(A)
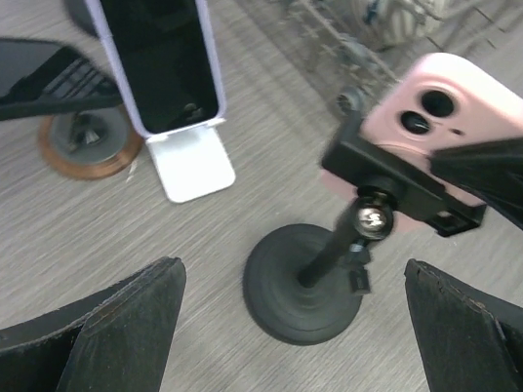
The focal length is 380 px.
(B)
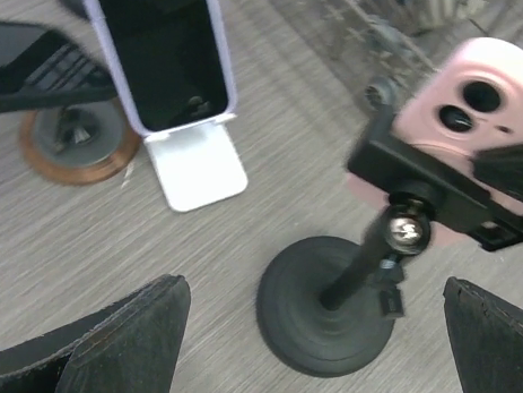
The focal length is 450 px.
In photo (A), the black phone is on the left.
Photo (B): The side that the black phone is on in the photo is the left.
